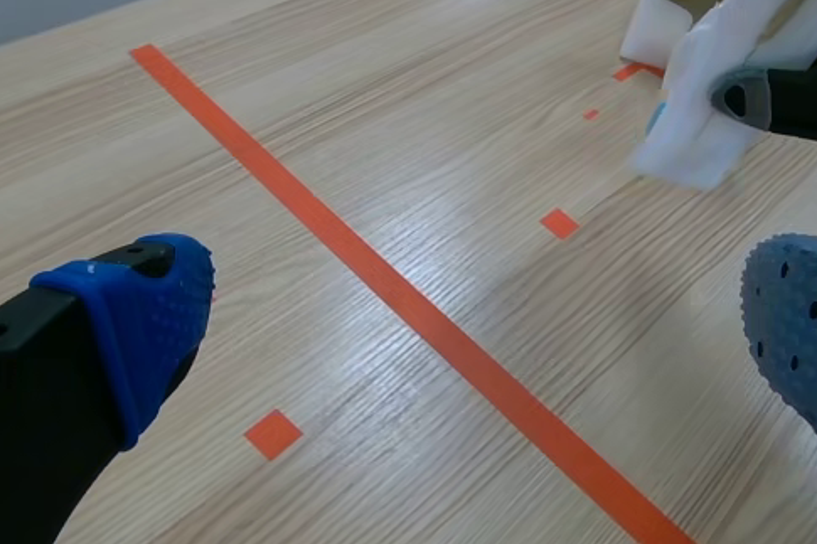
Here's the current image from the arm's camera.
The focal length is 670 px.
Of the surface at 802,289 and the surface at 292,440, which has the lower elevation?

The surface at 292,440.

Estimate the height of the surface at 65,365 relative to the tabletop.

~23.0 centimeters.

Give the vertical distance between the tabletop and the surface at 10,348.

~23.9 centimeters.

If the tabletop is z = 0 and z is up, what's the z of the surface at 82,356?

~22.8 centimeters.

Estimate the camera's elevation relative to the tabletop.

~30.5 centimeters.

